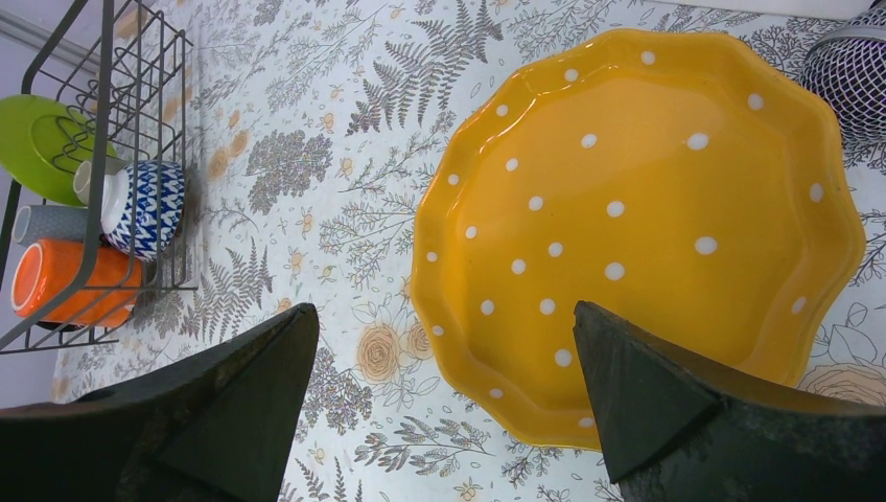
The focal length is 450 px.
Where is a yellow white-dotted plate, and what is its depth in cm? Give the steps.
Pixel: (637, 192)
Endpoints: (413, 301), (841, 162)
Size in pixels = √((841 − 413)² + (301 − 162)²) = 450 px
True size ≈ 19.0 cm
Depth = focal length × true size ÷ size in pixels = 450 × 19.0 ÷ 450 = 19.0 cm
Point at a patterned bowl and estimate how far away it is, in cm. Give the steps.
Pixel: (155, 229)
Endpoints: (139, 257), (145, 161)
Size in pixels = √((145 − 139)² + (257 − 161)²) = 96 px
True size ≈ 10.1 cm
Depth = focal length × true size ÷ size in pixels = 450 × 10.1 ÷ 96 = 47.3 cm
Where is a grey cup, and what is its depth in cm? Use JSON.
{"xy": [44, 222], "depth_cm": 48.9}
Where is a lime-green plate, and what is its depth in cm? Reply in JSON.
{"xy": [41, 126], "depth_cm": 54.8}
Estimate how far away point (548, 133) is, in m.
0.242
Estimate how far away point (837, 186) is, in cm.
15.0
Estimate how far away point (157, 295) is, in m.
0.523
